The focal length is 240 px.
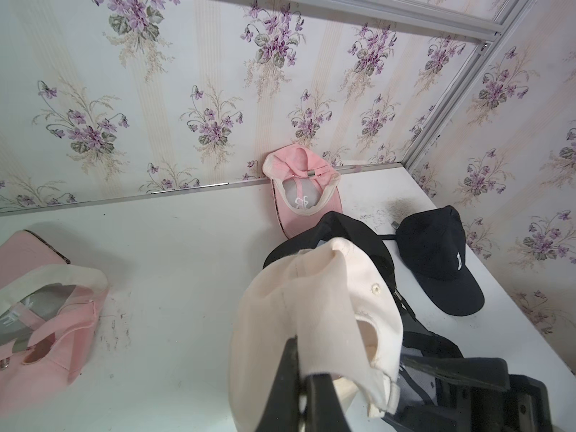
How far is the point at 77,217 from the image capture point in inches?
19.41

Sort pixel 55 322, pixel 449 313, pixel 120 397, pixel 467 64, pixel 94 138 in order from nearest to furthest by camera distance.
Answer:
1. pixel 55 322
2. pixel 120 397
3. pixel 94 138
4. pixel 449 313
5. pixel 467 64

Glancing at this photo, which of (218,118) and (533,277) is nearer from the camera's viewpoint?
(218,118)

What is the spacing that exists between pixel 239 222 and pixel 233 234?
33mm

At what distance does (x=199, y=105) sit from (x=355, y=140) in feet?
1.476

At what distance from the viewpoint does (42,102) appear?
39.9cm

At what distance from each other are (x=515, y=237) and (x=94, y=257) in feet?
3.185

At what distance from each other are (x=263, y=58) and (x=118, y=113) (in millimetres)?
277

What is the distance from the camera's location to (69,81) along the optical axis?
0.392 meters

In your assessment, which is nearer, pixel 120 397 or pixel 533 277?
pixel 120 397

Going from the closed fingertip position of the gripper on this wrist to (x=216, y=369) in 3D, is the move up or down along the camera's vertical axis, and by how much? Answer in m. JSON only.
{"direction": "down", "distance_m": 0.174}

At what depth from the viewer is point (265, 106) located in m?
0.542

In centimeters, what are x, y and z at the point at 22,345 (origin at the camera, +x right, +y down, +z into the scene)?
(-30.4, 14.0, 30.2)

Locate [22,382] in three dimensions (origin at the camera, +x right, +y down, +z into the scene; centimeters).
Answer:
(-29.0, 17.2, 28.8)

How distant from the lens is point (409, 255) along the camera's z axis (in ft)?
1.840

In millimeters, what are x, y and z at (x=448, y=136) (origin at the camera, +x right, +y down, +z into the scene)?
(512, -237, 735)

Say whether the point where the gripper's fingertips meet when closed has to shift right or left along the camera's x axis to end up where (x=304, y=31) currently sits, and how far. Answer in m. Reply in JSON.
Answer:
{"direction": "right", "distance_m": 0.026}

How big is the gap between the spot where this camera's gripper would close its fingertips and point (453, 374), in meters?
0.174

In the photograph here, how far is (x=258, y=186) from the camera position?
63.3 centimetres

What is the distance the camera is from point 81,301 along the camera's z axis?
1.170 feet

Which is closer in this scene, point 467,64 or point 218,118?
point 218,118

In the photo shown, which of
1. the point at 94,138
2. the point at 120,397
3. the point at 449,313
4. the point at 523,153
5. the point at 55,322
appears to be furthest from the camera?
the point at 523,153

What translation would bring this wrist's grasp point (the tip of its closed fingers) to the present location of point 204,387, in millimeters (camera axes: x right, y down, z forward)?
(-129, 189, 276)

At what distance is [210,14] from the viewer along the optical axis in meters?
0.391

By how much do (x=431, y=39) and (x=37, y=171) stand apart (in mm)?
856

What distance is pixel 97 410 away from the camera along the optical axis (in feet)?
1.111

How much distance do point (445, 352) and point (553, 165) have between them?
0.490 meters
